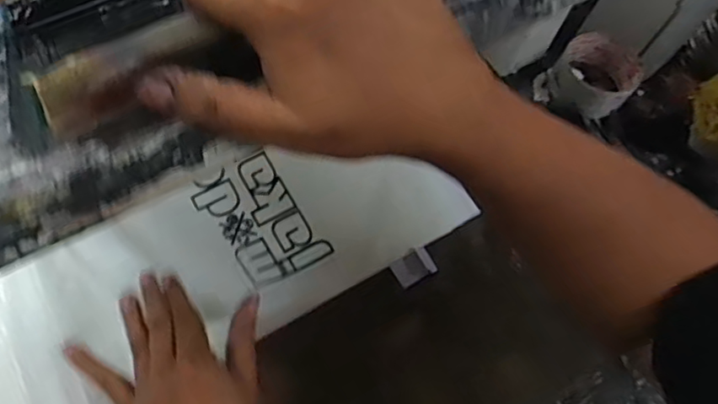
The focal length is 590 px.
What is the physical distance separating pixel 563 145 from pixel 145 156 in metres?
0.202

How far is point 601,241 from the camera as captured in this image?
34.9 cm

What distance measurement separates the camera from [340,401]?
30.85 inches

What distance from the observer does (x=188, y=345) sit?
42.2cm

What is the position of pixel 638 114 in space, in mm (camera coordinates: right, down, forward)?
(301, -97, 670)

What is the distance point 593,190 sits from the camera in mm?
330

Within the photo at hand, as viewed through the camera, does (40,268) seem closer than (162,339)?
No

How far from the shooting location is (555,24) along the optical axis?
0.628 meters

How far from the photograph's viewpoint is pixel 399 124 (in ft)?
0.846

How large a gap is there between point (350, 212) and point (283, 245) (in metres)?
0.076

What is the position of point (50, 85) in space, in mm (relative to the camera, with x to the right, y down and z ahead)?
(-126, -47, 230)

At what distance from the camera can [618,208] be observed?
34.4 cm

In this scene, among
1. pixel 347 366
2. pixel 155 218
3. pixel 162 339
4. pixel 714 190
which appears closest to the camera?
pixel 162 339

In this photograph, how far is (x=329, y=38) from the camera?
0.780ft

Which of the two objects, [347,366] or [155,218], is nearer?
[155,218]

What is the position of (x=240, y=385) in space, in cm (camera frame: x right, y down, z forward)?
(-8.4, 12.7, 41.8)

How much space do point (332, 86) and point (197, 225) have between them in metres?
0.367

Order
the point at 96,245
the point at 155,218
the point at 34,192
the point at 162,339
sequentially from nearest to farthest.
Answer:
the point at 34,192 < the point at 162,339 < the point at 96,245 < the point at 155,218

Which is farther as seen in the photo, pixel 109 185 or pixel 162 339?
pixel 162 339

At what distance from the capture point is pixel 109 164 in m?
0.245

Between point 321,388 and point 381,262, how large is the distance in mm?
275

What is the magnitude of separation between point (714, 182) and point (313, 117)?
0.578 meters

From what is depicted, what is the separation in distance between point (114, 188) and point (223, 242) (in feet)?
1.071
